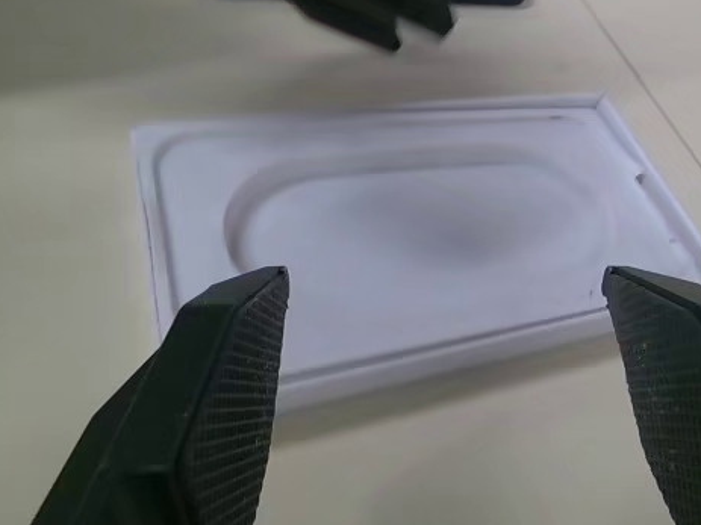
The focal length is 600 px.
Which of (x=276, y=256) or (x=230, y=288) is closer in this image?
(x=230, y=288)

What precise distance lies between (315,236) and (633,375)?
0.416 feet

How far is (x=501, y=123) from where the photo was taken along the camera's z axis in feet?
0.801

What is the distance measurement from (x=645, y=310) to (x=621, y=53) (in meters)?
0.272

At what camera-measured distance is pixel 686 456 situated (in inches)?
2.85

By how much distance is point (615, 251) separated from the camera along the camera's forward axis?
218mm

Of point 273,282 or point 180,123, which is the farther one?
point 180,123

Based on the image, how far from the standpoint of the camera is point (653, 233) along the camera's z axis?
228 millimetres

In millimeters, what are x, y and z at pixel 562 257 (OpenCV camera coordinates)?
(77, -2, 212)

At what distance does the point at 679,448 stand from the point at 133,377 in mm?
68

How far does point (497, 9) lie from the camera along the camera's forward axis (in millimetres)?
307

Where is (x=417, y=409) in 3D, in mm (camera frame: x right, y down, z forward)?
(20, 43, 176)

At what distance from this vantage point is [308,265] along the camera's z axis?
19.5 centimetres

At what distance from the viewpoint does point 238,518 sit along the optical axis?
0.244 feet

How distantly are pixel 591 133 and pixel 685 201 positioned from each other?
50 millimetres

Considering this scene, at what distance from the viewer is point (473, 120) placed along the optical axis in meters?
0.240

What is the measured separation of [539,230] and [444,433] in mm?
88

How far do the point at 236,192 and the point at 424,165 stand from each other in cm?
7.2

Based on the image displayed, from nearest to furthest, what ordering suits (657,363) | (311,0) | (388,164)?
(657,363) < (311,0) < (388,164)

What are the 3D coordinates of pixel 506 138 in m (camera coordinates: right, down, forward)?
(0.064, -0.051, 0.239)

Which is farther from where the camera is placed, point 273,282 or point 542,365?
point 542,365

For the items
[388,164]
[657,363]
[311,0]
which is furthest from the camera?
[388,164]

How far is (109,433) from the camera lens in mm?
63
